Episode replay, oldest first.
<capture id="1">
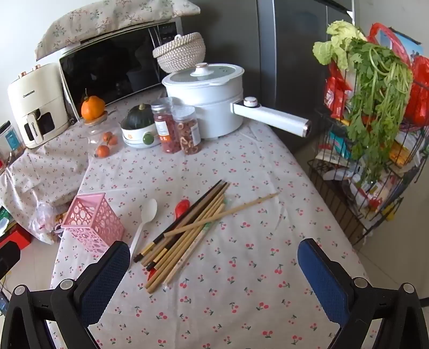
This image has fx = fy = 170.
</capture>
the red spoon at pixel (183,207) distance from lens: 399 millimeters
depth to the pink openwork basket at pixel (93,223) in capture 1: 271 millimeters
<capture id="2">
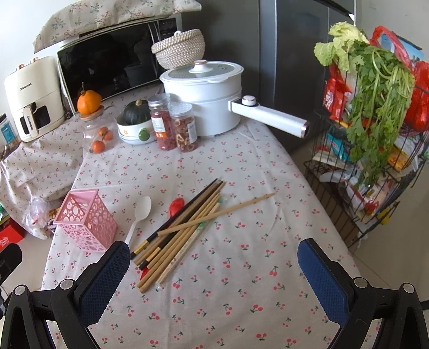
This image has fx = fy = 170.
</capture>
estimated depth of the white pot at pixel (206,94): 458 millimeters
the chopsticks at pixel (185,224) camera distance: 345 millimeters
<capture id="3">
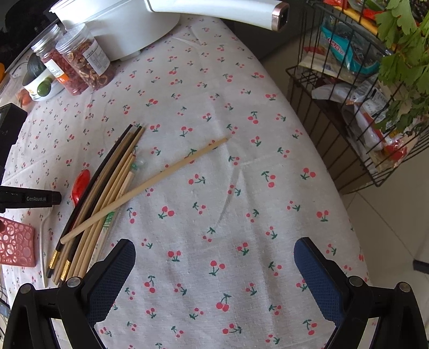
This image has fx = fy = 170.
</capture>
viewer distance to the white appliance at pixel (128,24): 223 millimeters
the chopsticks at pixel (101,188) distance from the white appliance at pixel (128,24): 262 millimeters
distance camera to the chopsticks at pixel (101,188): 215 millimeters
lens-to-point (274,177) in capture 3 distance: 194 millimeters
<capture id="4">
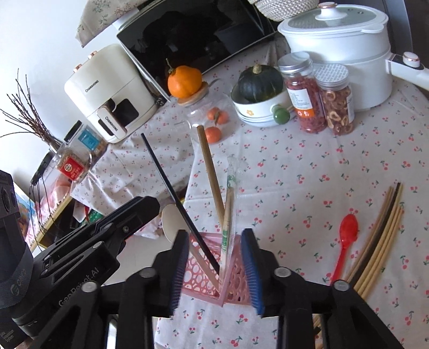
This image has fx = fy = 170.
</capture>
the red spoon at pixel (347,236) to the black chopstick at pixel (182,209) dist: 217 millimeters
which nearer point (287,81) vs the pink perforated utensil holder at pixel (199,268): The pink perforated utensil holder at pixel (199,268)
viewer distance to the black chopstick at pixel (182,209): 215 millimeters
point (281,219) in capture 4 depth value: 288 millimeters
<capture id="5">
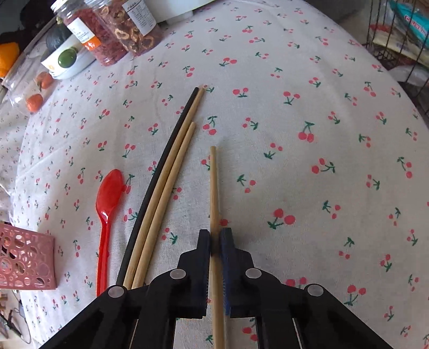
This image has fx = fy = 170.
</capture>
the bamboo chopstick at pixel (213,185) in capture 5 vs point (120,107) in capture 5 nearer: The bamboo chopstick at pixel (213,185) in capture 5
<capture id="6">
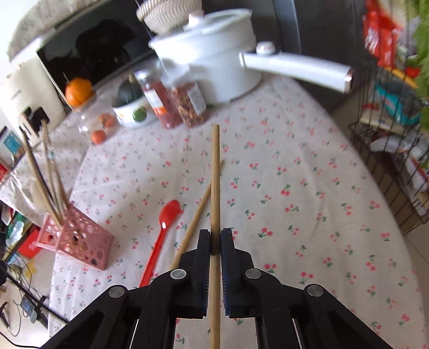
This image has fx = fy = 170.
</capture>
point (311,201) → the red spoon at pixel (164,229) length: 207 millimeters
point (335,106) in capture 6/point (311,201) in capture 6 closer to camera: Point (311,201) in capture 6
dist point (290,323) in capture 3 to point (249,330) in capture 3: 40 millimeters
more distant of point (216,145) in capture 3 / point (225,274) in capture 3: Point (216,145) in capture 3
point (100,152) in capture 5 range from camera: 182 millimeters
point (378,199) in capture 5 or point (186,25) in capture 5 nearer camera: Point (378,199) in capture 5
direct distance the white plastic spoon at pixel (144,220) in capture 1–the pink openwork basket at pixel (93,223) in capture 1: 126 millimeters
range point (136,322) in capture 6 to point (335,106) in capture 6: 941 millimeters
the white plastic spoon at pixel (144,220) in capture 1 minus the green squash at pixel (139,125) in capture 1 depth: -158 millimeters
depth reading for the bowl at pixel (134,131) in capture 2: 516 millimeters
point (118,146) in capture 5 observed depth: 176 millimeters
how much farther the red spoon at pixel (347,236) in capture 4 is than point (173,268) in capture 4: 134 millimeters
